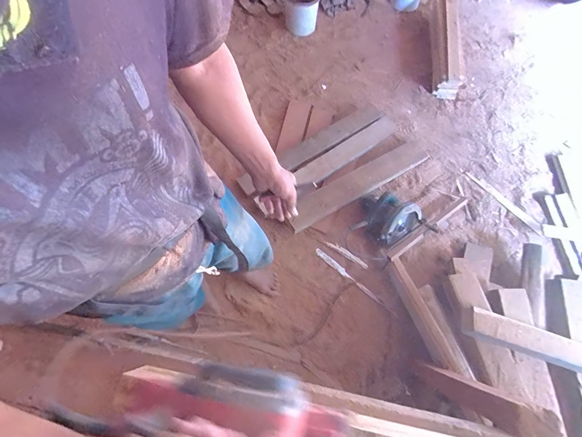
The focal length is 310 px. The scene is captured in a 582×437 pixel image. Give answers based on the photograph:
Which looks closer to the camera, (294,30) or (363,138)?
(363,138)

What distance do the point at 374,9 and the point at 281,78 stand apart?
64.2cm

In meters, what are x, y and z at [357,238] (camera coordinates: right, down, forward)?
(0.271, 0.081, 1.280)

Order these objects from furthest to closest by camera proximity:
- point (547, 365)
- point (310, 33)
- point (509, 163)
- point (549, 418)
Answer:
1. point (310, 33)
2. point (509, 163)
3. point (547, 365)
4. point (549, 418)

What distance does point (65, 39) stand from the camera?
155 mm

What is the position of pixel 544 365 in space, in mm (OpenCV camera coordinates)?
(754, 438, 928)

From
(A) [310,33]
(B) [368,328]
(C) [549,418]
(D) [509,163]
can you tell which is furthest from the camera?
(A) [310,33]

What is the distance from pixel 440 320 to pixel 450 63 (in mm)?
1070

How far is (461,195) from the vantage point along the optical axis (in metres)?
1.319

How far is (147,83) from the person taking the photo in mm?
223

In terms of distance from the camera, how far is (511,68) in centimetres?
141.1

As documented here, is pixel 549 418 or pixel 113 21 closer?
pixel 113 21

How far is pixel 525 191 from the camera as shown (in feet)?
4.204

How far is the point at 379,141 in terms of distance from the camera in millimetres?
1364

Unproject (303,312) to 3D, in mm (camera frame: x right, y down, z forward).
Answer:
(49, 375, 1244)

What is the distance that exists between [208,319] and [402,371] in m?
0.725

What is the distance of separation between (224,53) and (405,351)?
3.560ft

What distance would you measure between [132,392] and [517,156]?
1.579 meters

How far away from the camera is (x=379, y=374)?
3.592ft

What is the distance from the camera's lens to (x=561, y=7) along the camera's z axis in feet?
3.704

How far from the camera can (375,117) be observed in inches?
55.58

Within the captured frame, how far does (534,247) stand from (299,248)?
848 mm

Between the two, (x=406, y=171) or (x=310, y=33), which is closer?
(x=406, y=171)
